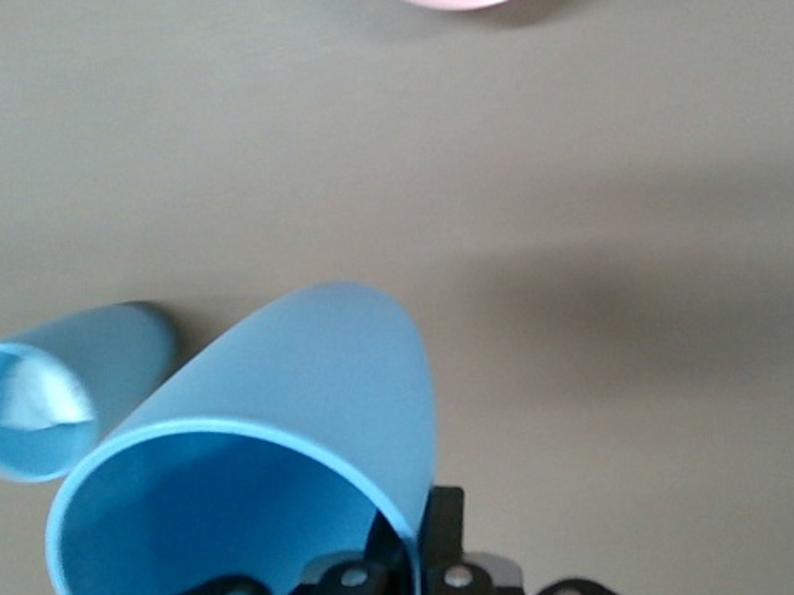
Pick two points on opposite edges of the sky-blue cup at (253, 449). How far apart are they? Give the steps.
Physical size ≈ 7.9 cm
Opposite edges: (59, 490), (432, 413)
Apparent size = √((432 - 59)² + (490 - 413)²) = 381 px
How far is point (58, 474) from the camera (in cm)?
36.1
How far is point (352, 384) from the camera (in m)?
0.143
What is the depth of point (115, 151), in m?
0.401
